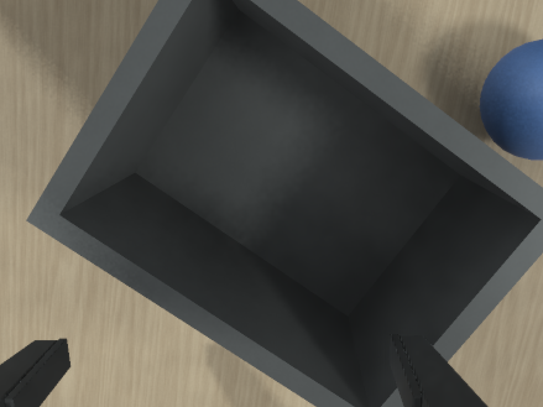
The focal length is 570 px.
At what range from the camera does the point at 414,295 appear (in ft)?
0.601

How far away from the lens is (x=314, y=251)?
0.223 metres

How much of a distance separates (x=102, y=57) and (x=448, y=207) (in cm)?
13.9

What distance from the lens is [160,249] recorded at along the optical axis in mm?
169

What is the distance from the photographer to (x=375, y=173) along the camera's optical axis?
216mm

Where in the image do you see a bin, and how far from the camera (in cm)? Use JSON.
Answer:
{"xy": [291, 193], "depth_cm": 21.9}

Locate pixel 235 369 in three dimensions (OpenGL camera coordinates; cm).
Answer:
(-1.5, -7.1, -23.8)

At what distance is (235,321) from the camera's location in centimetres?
15.8

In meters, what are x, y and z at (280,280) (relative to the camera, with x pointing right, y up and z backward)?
(0.003, -0.029, -0.215)

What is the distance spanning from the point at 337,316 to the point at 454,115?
8.9 cm

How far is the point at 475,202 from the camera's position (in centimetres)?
18.7

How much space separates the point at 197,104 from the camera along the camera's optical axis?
213 millimetres

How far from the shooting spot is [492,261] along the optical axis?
0.498 ft

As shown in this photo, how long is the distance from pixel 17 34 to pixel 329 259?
0.471 feet
